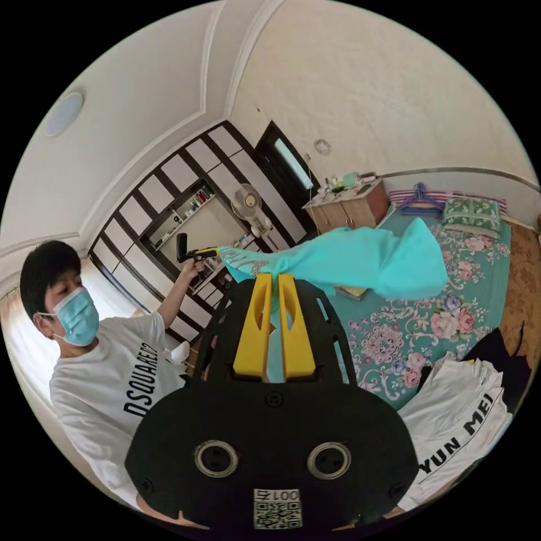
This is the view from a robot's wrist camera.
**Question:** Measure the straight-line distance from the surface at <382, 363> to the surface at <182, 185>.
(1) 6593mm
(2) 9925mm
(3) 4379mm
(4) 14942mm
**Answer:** (3) 4379mm

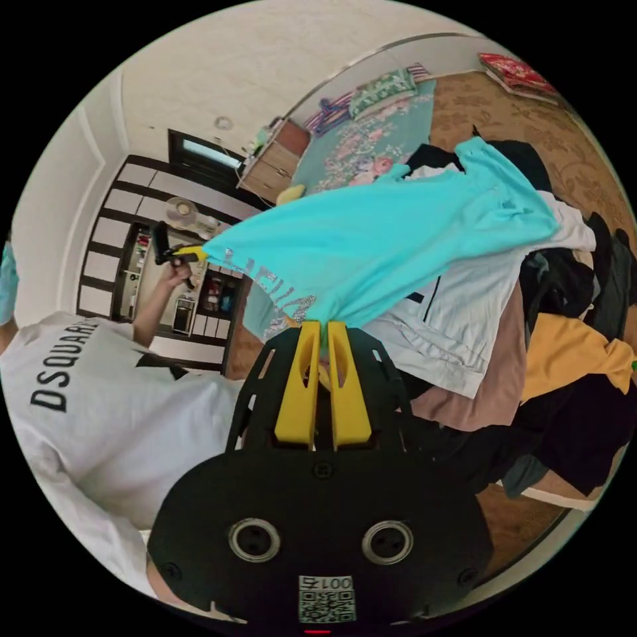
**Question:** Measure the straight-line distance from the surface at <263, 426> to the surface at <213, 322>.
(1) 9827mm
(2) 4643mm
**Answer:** (2) 4643mm

